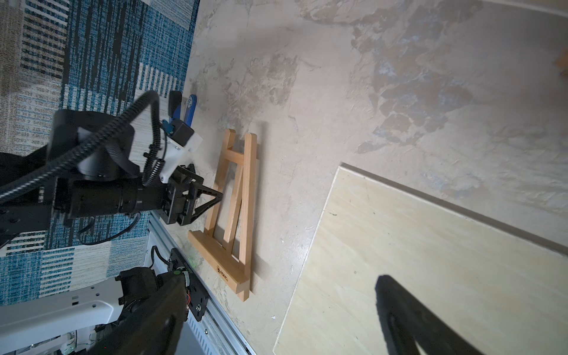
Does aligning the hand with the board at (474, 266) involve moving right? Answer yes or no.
yes
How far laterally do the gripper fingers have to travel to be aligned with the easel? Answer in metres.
0.087 metres to the left
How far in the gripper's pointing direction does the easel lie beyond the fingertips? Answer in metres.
0.186 metres
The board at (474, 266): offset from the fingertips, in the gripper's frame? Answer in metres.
0.176 metres to the right, 0.063 metres down and 0.067 metres forward
